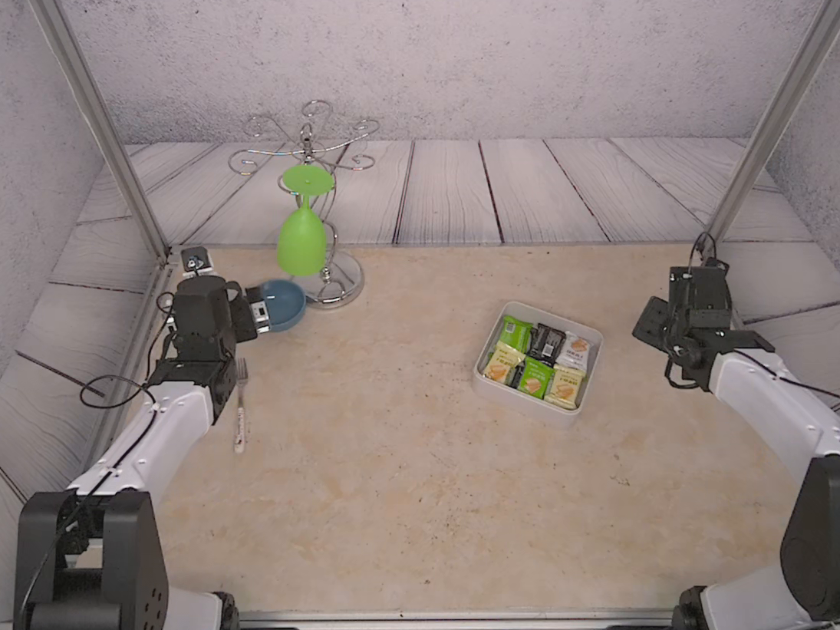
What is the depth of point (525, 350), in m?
1.039
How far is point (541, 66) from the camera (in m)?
0.976
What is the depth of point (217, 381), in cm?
64.8
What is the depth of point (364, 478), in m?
0.913
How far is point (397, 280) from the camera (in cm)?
118.6
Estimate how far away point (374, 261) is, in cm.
121.7
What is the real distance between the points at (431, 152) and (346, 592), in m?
0.755
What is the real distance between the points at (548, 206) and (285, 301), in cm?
56.8
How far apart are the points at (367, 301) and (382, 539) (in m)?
0.456
